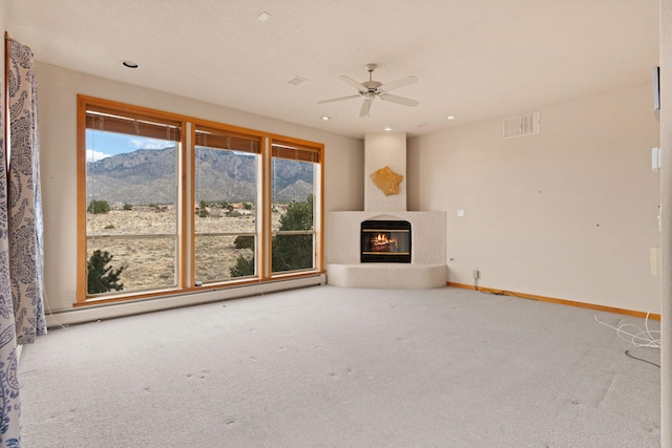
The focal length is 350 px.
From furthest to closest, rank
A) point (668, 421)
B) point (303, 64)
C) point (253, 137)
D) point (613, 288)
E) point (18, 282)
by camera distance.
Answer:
point (253, 137) → point (613, 288) → point (303, 64) → point (18, 282) → point (668, 421)

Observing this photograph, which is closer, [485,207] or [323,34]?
[323,34]

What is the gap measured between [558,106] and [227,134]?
15.6 ft

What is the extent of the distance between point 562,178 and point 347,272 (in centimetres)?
352

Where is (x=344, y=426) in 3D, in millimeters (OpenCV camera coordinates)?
(50, 1137, 1980)

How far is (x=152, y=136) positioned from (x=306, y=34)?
8.67ft

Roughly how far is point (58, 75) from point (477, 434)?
5096mm

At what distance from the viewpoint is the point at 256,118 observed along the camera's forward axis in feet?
18.2

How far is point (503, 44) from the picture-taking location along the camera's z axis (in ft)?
10.7

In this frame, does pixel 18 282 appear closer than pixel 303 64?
Yes

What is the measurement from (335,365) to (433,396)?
804 millimetres

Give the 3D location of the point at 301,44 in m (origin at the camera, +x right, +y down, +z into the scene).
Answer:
(-0.32, -1.67, 3.29)

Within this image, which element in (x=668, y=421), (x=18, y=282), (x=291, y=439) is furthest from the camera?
(x=18, y=282)

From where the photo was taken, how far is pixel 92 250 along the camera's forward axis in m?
4.27

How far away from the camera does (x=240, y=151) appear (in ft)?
17.9

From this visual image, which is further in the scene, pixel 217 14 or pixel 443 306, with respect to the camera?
pixel 443 306

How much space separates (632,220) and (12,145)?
20.3 feet

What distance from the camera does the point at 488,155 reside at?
225 inches

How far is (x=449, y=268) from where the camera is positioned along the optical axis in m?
6.27

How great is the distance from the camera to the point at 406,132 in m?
6.59

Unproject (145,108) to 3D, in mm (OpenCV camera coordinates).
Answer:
(-2397, -1453, 4441)

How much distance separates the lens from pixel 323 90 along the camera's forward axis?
14.6ft

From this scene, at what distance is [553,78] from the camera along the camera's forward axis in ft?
13.2
